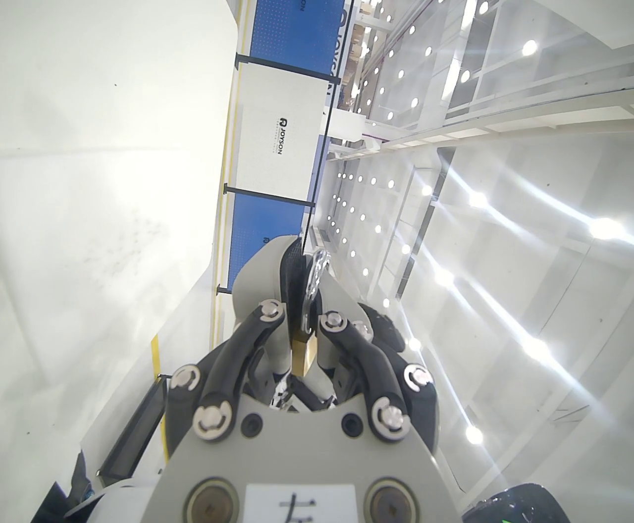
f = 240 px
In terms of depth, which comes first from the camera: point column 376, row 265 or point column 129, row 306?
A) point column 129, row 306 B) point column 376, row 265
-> A
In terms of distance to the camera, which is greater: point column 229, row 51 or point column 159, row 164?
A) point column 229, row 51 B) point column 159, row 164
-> A
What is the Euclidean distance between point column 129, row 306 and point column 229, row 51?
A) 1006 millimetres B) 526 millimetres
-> B
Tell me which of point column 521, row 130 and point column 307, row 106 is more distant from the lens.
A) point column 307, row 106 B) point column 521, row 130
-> B
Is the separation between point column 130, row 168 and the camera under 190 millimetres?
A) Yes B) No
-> B
